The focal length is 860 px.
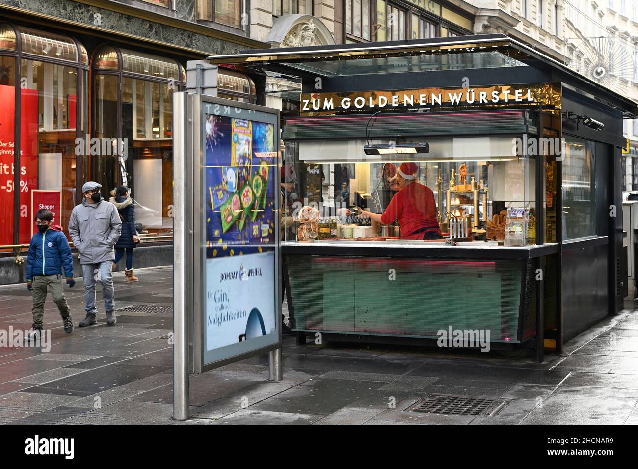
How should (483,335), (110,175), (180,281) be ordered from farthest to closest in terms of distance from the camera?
(110,175)
(483,335)
(180,281)

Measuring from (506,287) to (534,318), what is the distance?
0.58 meters

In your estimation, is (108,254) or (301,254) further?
(108,254)

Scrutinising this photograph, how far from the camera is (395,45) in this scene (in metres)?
8.08

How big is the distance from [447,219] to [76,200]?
9680mm

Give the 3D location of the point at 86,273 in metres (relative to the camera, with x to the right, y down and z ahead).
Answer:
(-3.10, 0.52, 11.40)

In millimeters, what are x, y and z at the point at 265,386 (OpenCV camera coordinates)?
(-482, 1365, 7688)

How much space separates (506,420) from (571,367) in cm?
252

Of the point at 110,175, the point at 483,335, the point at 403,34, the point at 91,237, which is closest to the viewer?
the point at 483,335

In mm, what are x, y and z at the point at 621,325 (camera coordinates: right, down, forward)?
(4101, 1233, 11633)

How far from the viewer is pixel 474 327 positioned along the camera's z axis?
9.00 m

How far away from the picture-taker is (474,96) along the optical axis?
9742 millimetres

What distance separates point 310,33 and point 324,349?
51.3 ft

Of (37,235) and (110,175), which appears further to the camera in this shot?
(110,175)

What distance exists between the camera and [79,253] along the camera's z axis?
11484 millimetres

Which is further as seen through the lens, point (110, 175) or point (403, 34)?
point (403, 34)

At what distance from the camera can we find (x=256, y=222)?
7.68 m

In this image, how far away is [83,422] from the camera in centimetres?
641

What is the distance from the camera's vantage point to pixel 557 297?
9.49 metres

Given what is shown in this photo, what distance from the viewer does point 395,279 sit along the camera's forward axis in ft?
30.5

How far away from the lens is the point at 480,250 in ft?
28.9

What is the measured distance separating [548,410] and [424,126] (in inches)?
146

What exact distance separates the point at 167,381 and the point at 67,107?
1048cm
